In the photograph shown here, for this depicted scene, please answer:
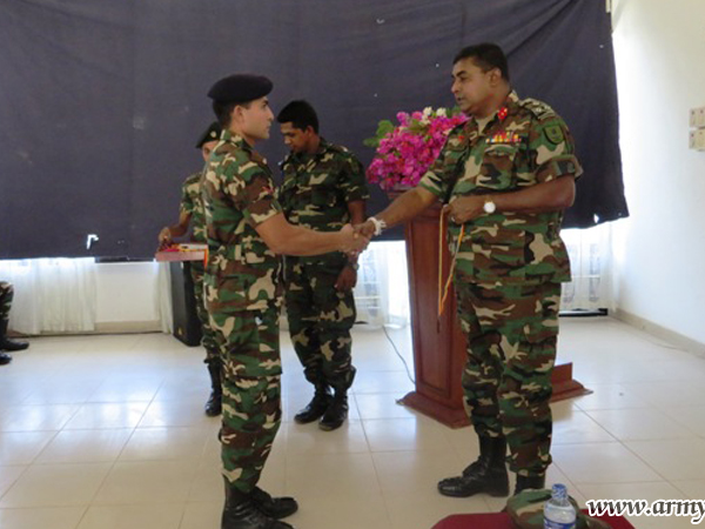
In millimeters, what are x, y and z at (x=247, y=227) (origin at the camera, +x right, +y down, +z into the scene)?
(-344, -121, 2138)

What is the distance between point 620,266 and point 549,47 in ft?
6.07

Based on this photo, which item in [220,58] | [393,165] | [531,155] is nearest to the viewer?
[531,155]

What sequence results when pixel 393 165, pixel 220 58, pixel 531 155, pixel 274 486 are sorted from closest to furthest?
pixel 531 155 < pixel 274 486 < pixel 393 165 < pixel 220 58

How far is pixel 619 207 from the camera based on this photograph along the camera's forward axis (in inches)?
193

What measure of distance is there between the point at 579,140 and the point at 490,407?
3.09 metres

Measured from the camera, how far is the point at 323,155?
3.14m

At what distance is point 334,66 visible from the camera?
15.4 feet

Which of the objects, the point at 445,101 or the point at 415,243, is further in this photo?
the point at 445,101

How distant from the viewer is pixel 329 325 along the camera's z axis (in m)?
3.20

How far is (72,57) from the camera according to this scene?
4.56 meters

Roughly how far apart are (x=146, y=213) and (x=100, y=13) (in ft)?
4.65

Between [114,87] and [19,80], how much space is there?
64 cm

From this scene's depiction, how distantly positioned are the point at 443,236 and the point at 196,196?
1298 millimetres

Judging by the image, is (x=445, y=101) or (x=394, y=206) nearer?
(x=394, y=206)

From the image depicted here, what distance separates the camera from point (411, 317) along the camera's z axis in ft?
11.4

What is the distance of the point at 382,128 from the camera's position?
11.0ft

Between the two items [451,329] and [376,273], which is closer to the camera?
[451,329]

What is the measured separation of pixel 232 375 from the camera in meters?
2.18

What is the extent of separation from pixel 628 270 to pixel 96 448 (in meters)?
4.13

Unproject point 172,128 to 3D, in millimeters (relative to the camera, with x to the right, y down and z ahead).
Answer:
(-1285, -966, 4652)

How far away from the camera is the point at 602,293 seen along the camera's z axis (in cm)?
543

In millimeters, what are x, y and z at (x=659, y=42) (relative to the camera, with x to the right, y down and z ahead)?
(2129, -1535, 4570)
